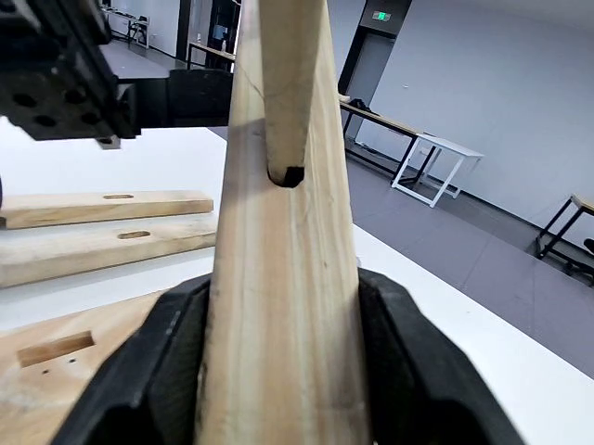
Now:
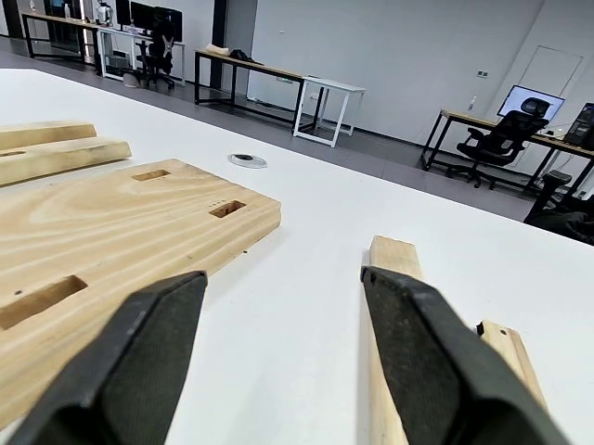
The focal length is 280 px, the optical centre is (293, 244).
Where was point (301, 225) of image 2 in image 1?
hidden
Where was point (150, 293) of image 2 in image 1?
on the gripper
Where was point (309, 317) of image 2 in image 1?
out of view
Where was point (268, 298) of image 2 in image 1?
out of view
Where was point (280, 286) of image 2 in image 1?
out of view
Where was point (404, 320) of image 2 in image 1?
on the gripper
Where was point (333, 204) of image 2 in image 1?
hidden
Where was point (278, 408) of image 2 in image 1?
out of view
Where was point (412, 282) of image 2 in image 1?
on the gripper
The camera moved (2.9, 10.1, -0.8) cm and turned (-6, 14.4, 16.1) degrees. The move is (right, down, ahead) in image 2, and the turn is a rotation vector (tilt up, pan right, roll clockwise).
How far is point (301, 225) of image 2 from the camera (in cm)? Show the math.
Match in image 1: hidden, so can't triangulate
Depth ≈ 31.2 cm
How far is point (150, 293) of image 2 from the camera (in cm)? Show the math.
Match in image 1: it moves with the camera, so can't triangulate
Depth ≈ 7.2 cm
